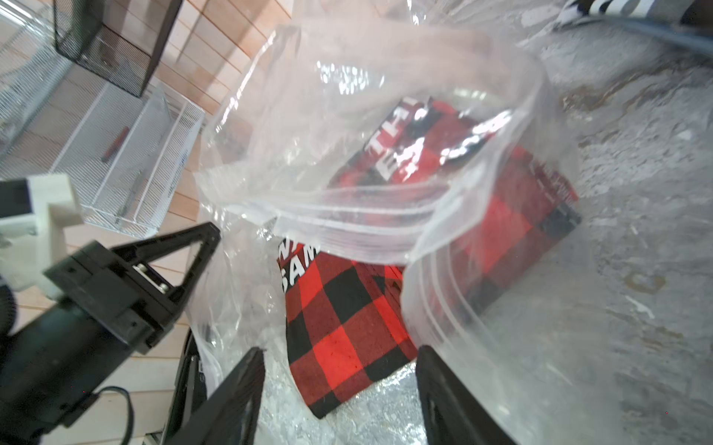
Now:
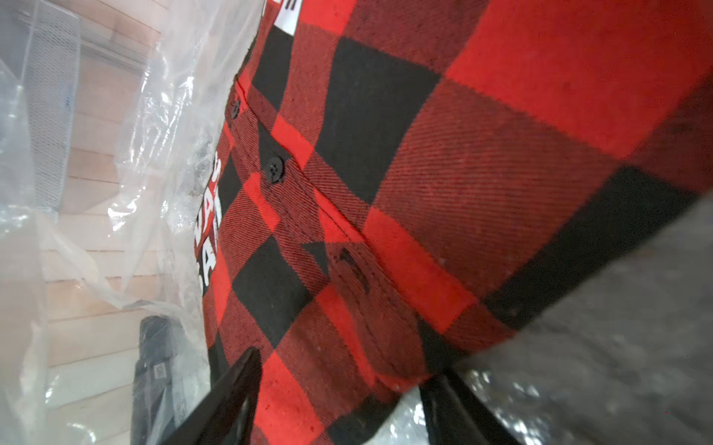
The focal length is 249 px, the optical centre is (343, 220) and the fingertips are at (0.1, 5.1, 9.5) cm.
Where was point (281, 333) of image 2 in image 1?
[349, 316]
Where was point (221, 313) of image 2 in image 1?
[307, 301]
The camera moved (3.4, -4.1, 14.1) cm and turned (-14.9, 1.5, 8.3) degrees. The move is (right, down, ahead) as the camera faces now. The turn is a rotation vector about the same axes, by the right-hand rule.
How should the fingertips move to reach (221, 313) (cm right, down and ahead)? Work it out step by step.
Match in image 1: (307, 301)
Lens distortion: small
Without the rotation = (307, 301) rotated by (14.9, -1.5, -8.3) degrees = (309, 238)
Shift in x = 309 - 221 = 88 px
Pixels from centre = 309 - 343 = -34 px
Depth = (focal length * move right - pixels from centre * move ahead) / shift = (249 * 3.4 - (-34) * 14.1) / 88 = (846.6 - (-479.4)) / 88 = 1326 / 88 = 15.1 cm
Right of the camera ≈ -7.3 cm
Down from the camera ≈ 5.3 cm
Offset = (right, down, depth) - fingertips = (-7.3, 5.3, 15.1) - (0.1, 5.1, 9.5) = (-7.4, 0.2, 5.6) cm
Would the fingertips close on that exact spot? no
